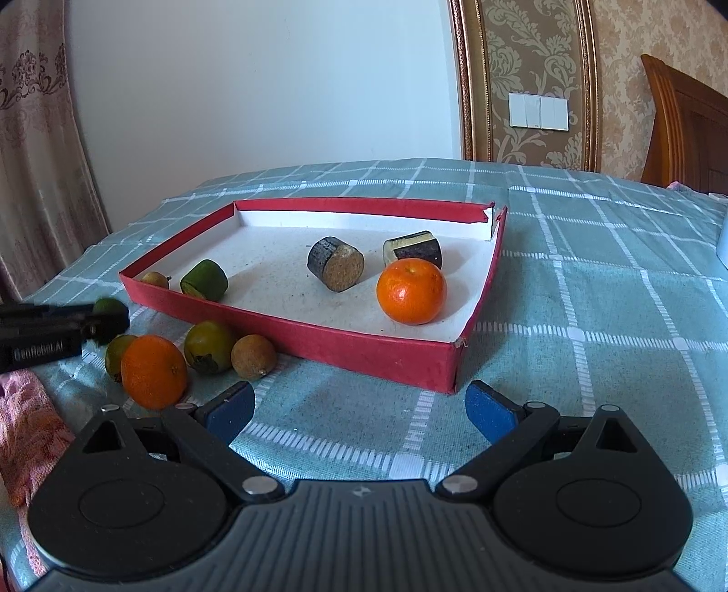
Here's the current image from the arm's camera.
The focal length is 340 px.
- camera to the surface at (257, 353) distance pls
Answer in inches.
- 7.3 in
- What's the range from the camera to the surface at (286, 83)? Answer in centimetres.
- 77.1 cm
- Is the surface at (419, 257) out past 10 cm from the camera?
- Yep
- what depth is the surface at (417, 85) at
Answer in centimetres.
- 75.7 cm
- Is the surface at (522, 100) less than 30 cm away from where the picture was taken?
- Nope
